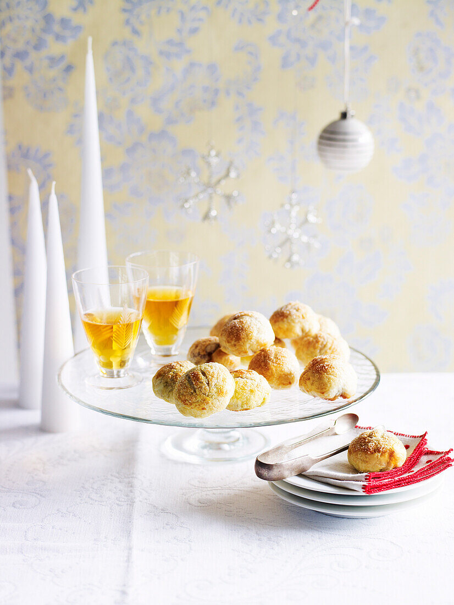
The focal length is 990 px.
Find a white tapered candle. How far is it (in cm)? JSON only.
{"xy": [91, 192], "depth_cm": 106.1}
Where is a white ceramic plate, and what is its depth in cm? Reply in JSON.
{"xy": [349, 509], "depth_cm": 84.7}
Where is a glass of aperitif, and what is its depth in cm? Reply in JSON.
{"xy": [112, 319], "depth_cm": 95.8}
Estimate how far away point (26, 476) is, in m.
0.94
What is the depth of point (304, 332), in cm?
99.7
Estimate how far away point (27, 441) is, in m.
1.00
